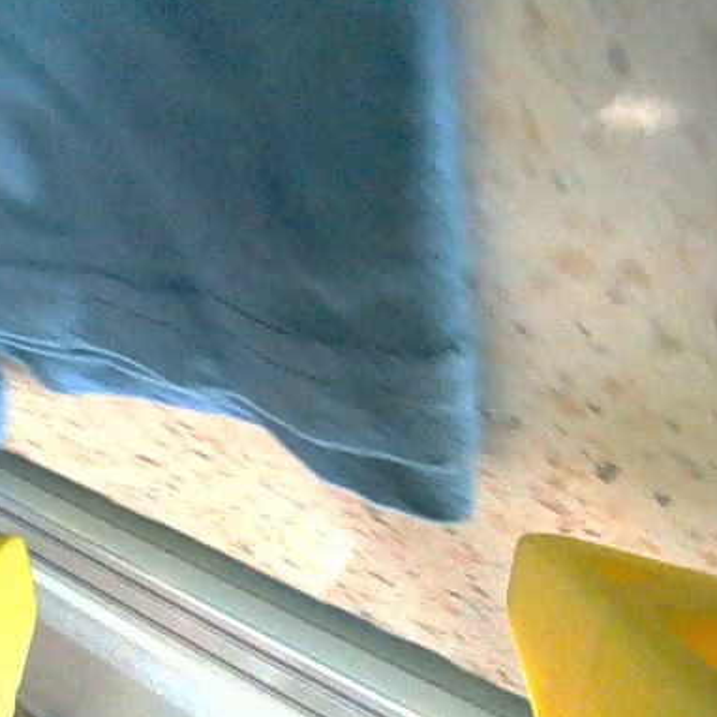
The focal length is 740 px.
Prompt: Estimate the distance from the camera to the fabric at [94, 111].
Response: 10.2 cm

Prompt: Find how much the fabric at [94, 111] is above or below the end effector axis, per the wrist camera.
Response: up: 5.0 cm

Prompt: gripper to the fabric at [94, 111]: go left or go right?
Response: left

